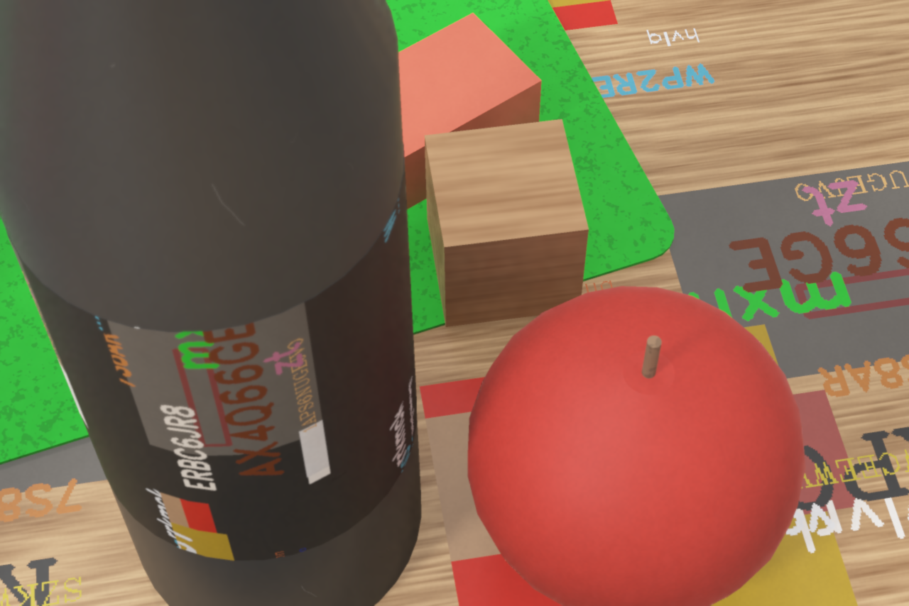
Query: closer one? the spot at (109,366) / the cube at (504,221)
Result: the spot at (109,366)
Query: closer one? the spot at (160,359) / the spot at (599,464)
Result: the spot at (160,359)
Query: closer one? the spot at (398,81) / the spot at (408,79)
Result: the spot at (398,81)
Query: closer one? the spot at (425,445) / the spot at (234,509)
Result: the spot at (234,509)
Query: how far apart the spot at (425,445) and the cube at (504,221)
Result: roughly 5.1 centimetres
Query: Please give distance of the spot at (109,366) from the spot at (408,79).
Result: roughly 15.6 centimetres
